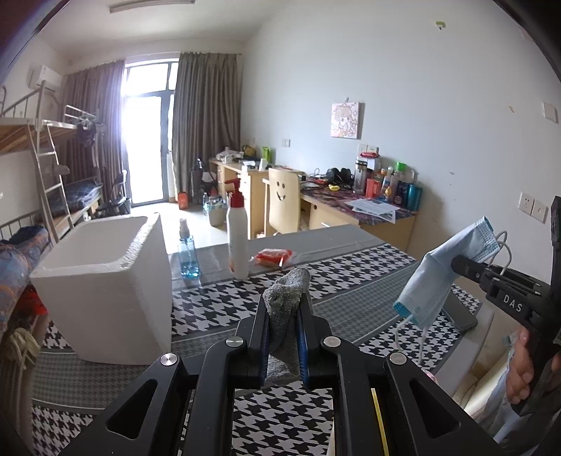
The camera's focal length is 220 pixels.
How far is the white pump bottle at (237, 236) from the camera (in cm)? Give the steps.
Physical size ≈ 18.6 cm
Endpoints: (236, 184), (239, 280)
Size in the image = √((239 − 236)² + (280 − 184)²) = 96 px
Depth = focal length × physical size ÷ size in the image = 220 × 18.6 ÷ 96 = 42.6 cm
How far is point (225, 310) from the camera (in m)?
0.346
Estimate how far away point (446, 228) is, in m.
0.945
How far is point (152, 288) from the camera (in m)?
0.226
